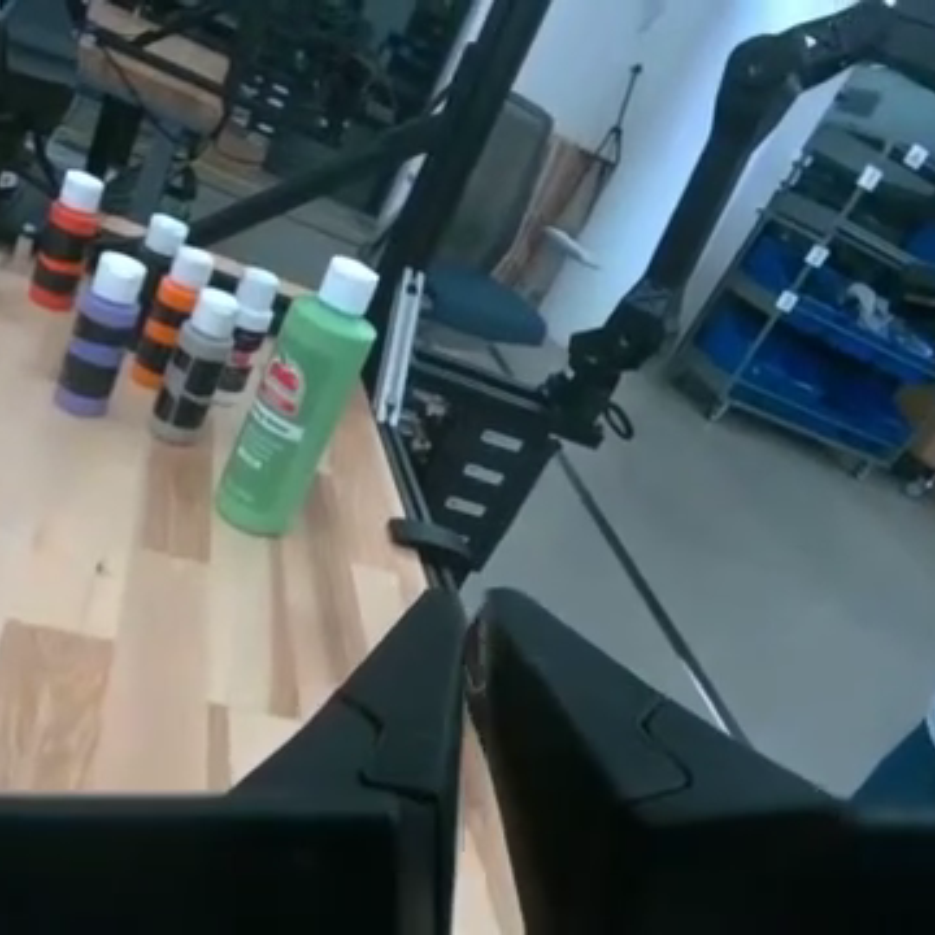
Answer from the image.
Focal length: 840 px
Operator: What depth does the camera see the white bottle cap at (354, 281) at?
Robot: The white bottle cap at (354, 281) sits about 17.5 inches away.
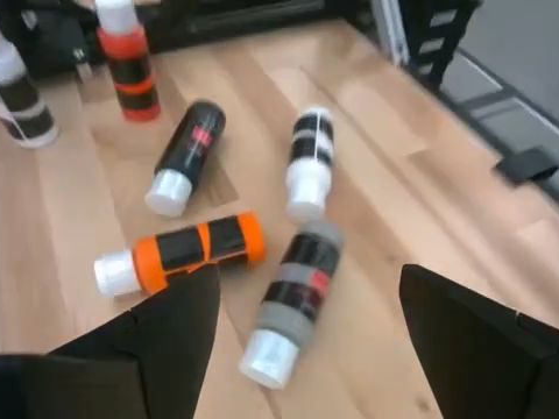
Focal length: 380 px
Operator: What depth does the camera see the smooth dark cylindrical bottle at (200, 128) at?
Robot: The smooth dark cylindrical bottle at (200, 128) sits about 11.3 inches away.
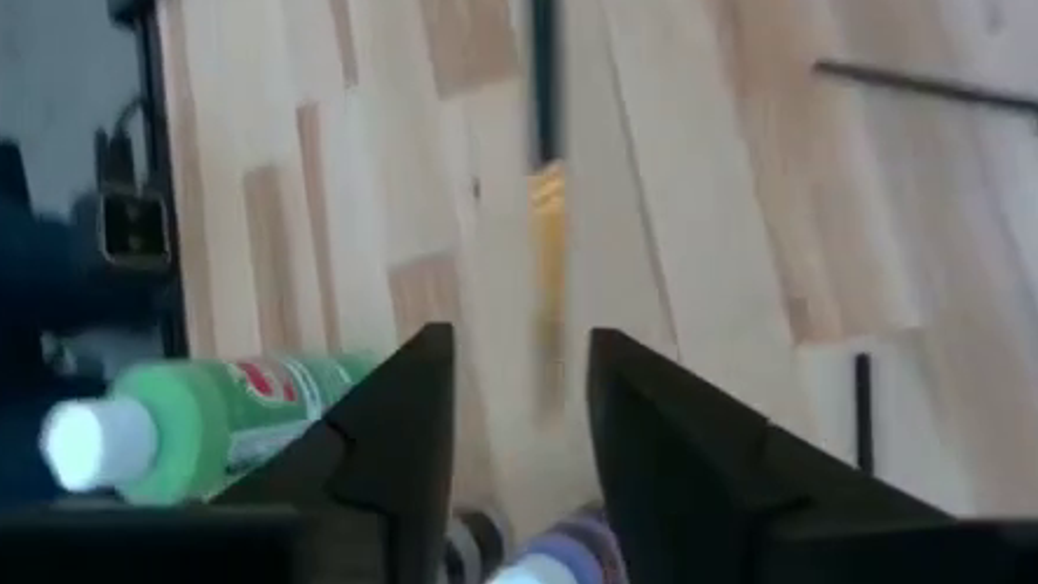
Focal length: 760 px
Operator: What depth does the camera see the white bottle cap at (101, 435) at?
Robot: The white bottle cap at (101, 435) sits about 9.3 inches away.
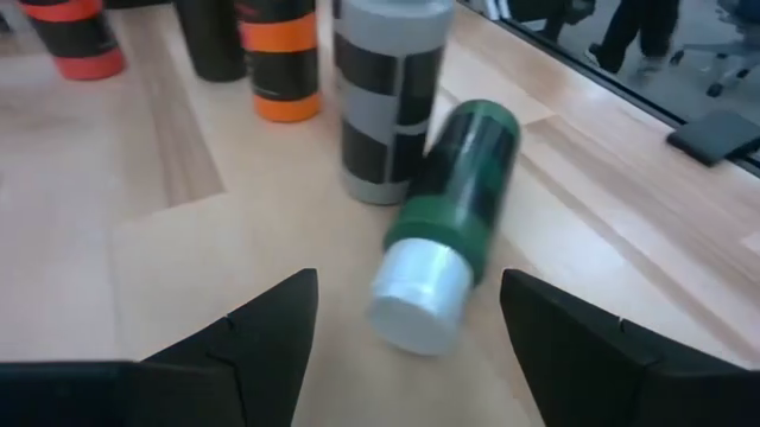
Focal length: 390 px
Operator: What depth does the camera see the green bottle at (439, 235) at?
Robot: The green bottle at (439, 235) sits about 4.2 inches away.
